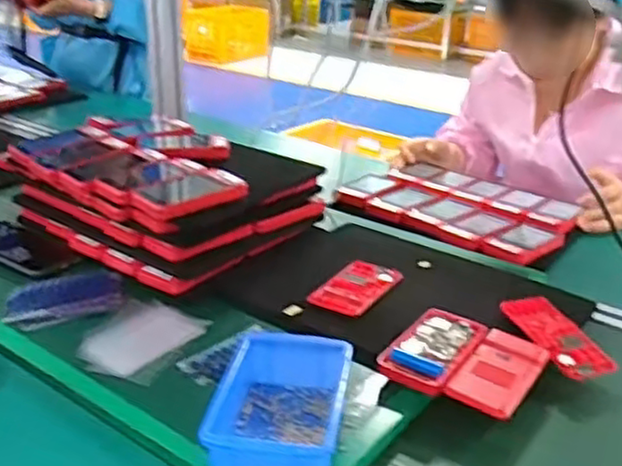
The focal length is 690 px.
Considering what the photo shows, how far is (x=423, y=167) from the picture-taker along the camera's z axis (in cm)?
124.0

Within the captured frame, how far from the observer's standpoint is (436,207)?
3.463 feet

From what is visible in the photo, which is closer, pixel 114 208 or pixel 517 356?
pixel 517 356

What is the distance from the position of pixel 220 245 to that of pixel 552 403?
40.5cm

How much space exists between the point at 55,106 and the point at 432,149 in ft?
3.063

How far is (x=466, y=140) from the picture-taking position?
1.375m

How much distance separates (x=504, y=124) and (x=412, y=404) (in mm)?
761

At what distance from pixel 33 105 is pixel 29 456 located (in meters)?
1.229

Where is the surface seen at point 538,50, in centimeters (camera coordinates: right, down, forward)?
(38.7, -31.0, 117.6)

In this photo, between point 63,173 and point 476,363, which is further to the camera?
point 63,173

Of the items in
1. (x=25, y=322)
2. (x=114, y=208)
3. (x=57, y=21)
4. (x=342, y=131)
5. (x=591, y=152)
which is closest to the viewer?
(x=25, y=322)

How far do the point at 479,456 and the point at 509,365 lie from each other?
92 millimetres

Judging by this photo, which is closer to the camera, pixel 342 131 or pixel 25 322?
pixel 25 322

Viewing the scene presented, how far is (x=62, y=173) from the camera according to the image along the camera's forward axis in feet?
2.780

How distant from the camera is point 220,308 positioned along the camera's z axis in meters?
0.766

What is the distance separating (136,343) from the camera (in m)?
0.698

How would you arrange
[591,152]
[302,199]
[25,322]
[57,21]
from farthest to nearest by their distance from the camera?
[57,21] > [591,152] > [302,199] > [25,322]

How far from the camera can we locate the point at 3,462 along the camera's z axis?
59.8 centimetres

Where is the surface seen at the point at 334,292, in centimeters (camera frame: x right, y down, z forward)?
(2.6, 6.7, 78.2)

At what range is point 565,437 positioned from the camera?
62.2cm

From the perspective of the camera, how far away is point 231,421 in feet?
1.950

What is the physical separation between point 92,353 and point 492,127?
87.5cm

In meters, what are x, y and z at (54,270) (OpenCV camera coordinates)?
(-0.305, 0.045, 0.829)
